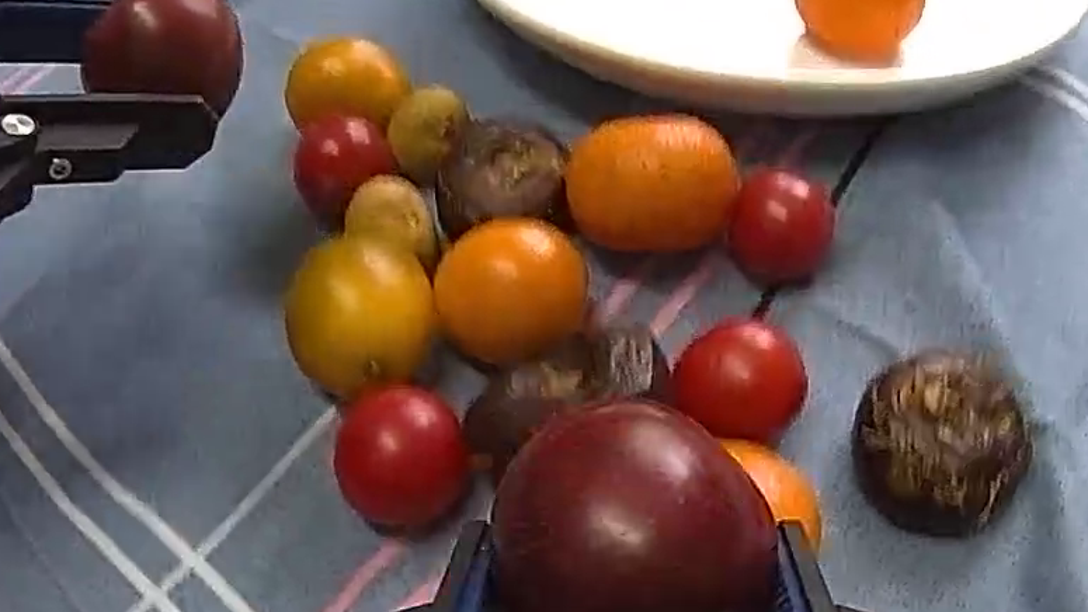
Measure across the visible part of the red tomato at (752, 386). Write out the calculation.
Actual size ≈ 2.8 cm
Endpoints: (692, 341), (793, 417)
Size in the image = √((793 - 692)² + (417 - 341)²) = 126 px
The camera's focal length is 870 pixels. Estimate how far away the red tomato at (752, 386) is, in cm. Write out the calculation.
Depth = focal length × actual size / size in the image = 870 × 2.8 / 126 = 19.3 cm
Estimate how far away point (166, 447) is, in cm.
20.0
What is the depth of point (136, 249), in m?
0.24
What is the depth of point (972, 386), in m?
0.19
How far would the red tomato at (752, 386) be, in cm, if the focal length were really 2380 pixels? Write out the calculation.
Depth = focal length × actual size / size in the image = 2380 × 2.8 / 126 = 52.9 cm
